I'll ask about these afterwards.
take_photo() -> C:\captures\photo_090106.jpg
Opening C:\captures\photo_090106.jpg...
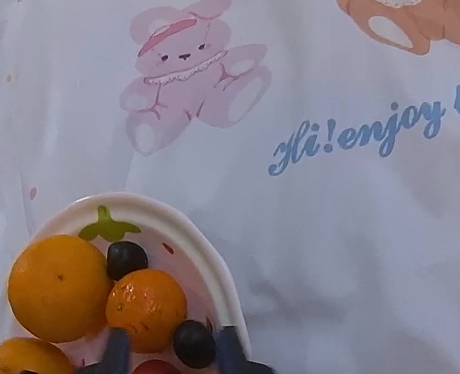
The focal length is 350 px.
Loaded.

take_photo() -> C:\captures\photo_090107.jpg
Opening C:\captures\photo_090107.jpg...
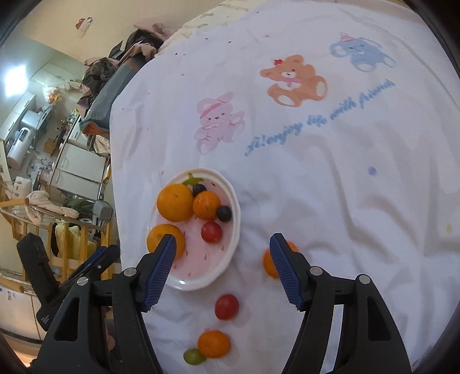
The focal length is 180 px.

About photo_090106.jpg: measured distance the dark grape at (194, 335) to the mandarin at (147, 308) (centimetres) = 2.6
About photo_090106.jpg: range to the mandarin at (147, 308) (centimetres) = 15.3
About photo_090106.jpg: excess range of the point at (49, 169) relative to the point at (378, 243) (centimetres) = 11.5
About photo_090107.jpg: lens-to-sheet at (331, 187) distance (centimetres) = 17.7
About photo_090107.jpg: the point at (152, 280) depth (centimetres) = 7.5
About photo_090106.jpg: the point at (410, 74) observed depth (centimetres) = 16.0
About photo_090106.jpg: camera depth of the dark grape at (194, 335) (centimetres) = 14.8
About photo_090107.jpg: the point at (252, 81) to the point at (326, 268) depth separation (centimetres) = 14.0
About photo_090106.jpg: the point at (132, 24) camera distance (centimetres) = 28.4
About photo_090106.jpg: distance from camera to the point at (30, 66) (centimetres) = 33.3
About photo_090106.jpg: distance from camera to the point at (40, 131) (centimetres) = 28.1
